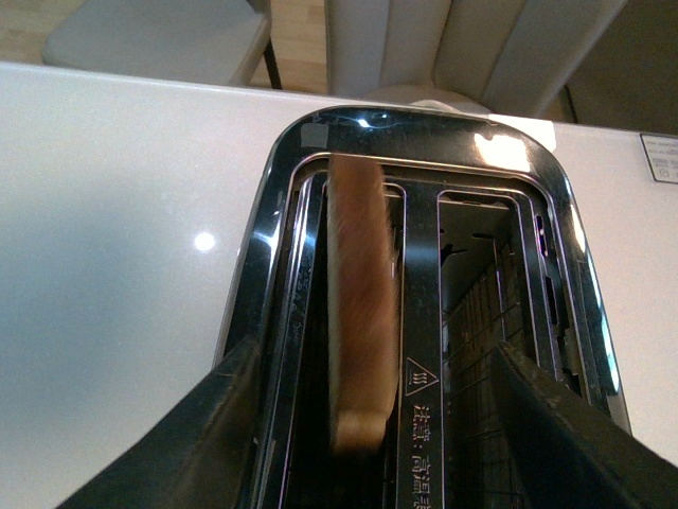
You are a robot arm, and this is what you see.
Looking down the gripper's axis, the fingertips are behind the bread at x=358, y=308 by 0.7 inches.
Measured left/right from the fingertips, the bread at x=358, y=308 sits 0.1 inches to the left.
